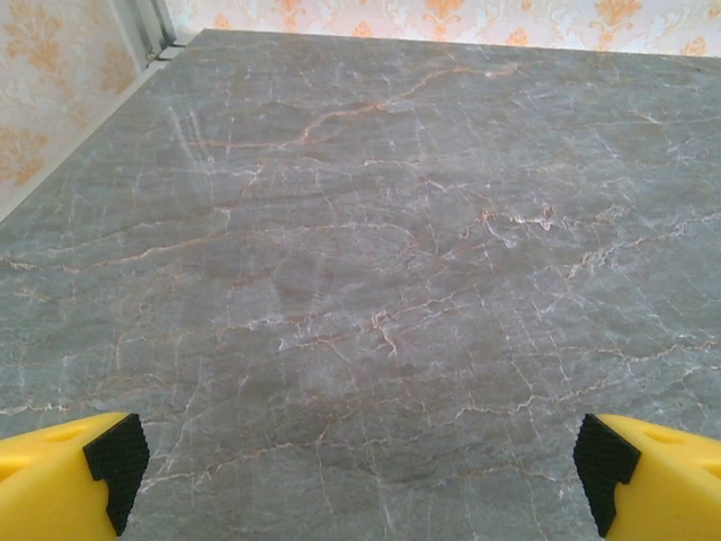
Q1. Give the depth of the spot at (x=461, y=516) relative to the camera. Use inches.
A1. 5.8 in

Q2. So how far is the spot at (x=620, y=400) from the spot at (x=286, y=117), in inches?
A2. 10.3 in

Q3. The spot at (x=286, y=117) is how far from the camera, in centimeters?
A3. 31.2 cm

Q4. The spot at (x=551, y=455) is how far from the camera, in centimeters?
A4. 16.0 cm

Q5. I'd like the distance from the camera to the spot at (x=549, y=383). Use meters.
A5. 0.178 m

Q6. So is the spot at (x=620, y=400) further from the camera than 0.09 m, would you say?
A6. Yes

